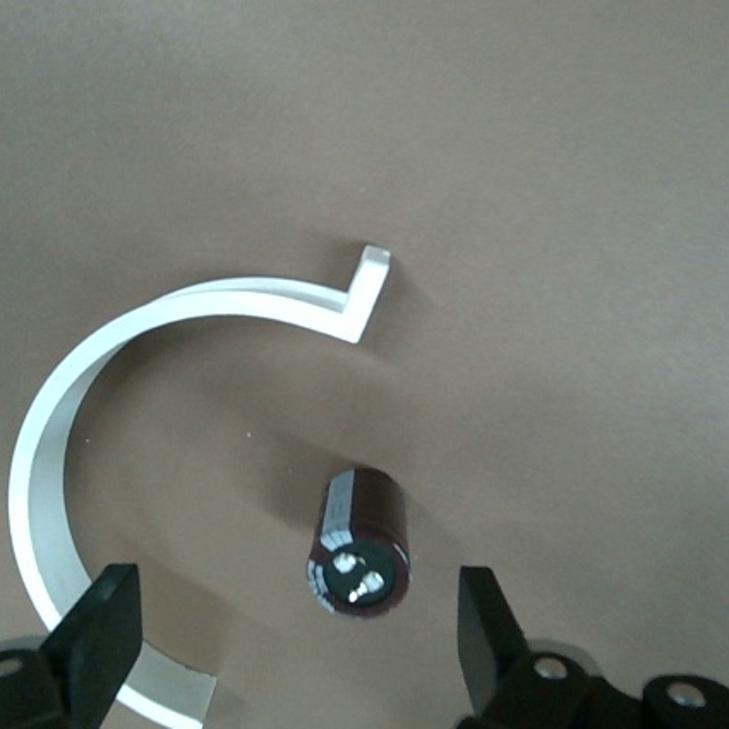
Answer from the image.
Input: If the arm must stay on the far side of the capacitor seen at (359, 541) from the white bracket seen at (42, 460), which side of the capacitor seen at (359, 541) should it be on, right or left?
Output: right
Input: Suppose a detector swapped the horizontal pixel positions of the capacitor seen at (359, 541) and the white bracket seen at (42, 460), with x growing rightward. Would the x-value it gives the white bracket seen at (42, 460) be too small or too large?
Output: too large
